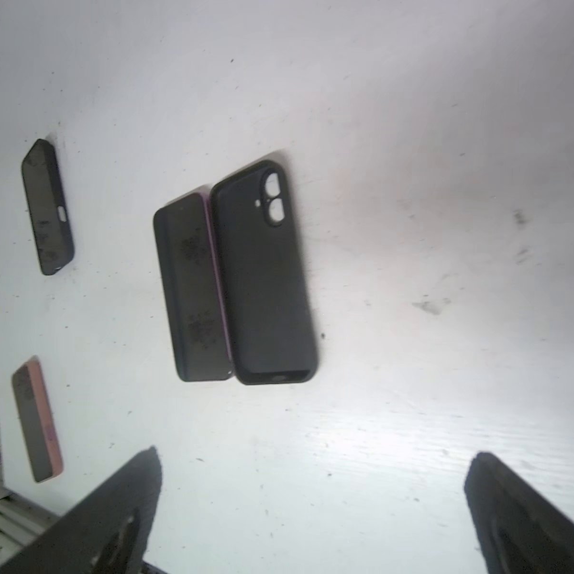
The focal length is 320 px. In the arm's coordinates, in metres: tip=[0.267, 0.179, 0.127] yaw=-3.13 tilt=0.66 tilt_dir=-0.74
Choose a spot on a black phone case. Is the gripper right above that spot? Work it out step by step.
Black phone case: at (268, 314)
Where the gripper would land: (402, 366)
Offset right in the image ≈ -0.099 m
Offset up in the image ≈ 0.025 m
Image right, in the arm's axes = (cos(yaw), sin(yaw)) = (cos(-3.13), sin(-3.13)) = (-1.000, -0.012)
Image up, in the arm's axes = (-sin(yaw), cos(yaw)) = (0.012, -1.000)
Move = offset right × image right + offset up × image up = -0.099 × (-1.000, -0.012) + 0.025 × (0.012, -1.000) = (0.099, -0.024) m
Target = tip + move = (0.267, 0.179) + (0.099, -0.024) = (0.366, 0.155) m
Length of the move = √(0.099² + (-0.024)²) = 0.102 m
Lined up (within 0.02 m)? 0.102 ≥ 0.02, so no
